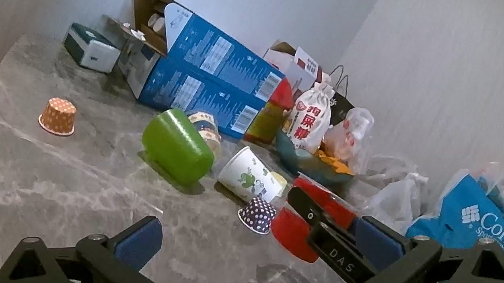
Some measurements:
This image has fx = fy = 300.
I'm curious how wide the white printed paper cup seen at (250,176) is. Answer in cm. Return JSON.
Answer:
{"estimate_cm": 8.1}
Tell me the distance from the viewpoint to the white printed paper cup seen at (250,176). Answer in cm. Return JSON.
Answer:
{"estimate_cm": 41.1}
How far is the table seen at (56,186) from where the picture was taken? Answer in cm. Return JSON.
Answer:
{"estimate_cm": 22.1}
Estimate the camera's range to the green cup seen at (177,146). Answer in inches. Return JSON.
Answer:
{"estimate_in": 14.0}
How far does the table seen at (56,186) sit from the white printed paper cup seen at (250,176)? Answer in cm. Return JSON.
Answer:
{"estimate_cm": 25.4}
